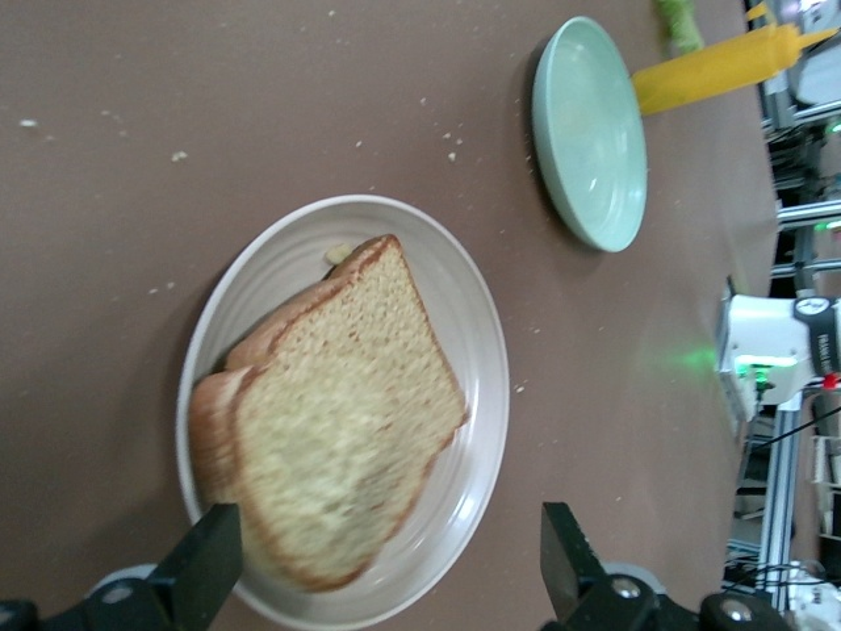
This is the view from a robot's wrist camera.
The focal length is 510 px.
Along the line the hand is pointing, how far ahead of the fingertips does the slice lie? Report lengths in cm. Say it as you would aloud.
Six centimetres
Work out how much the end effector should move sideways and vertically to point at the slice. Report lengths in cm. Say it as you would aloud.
Left three centimetres / up two centimetres
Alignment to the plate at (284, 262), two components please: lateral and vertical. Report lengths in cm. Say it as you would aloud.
Left five centimetres / up eight centimetres
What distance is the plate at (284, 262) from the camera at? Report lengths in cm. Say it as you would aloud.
Twenty-two centimetres
